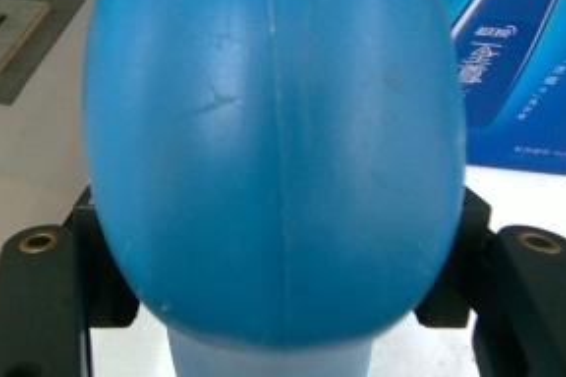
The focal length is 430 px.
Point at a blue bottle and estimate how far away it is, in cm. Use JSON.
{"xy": [272, 99], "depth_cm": 5.6}
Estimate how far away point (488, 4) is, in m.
0.243
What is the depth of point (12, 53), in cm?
145.6
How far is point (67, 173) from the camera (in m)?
1.154
